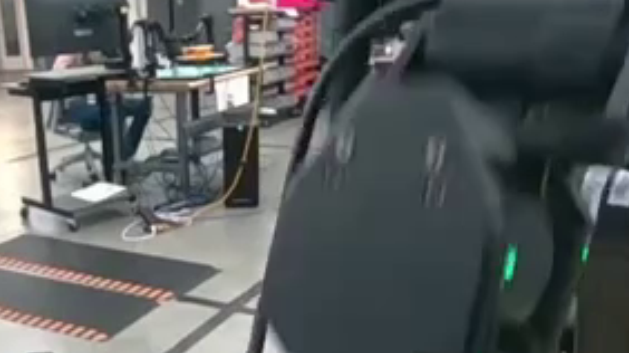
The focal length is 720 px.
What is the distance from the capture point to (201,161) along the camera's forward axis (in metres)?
4.82

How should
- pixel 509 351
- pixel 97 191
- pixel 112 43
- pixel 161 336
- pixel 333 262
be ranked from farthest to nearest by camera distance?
pixel 97 191 > pixel 112 43 > pixel 161 336 > pixel 509 351 > pixel 333 262

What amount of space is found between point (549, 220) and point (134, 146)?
4.66 m

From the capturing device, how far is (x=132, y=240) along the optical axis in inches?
156.27

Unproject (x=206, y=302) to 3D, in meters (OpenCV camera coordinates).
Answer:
(-0.487, 0.565, 3.194)

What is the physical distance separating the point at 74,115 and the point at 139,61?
1.784 feet

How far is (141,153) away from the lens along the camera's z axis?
4.92 metres

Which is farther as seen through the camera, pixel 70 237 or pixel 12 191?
pixel 12 191

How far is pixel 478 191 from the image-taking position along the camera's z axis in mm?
184

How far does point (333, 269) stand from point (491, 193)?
0.138ft

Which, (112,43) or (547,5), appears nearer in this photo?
(547,5)

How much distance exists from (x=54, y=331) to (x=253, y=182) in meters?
2.01

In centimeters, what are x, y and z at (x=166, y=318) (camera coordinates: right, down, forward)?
(-63.8, 60.9, 303.1)

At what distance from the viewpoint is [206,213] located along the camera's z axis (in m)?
4.42

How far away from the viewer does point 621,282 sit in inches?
19.58

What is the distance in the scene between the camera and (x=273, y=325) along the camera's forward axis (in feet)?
0.65

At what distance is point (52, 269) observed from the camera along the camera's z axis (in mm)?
3552

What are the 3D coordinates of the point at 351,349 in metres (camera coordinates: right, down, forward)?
(0.009, 0.044, 0.186)

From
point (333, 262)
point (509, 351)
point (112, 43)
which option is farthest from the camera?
point (112, 43)

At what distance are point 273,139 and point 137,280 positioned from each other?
89.46 inches

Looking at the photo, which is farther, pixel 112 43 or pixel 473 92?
pixel 112 43

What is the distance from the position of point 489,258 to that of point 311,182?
0.160 ft

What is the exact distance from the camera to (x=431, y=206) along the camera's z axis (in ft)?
0.61
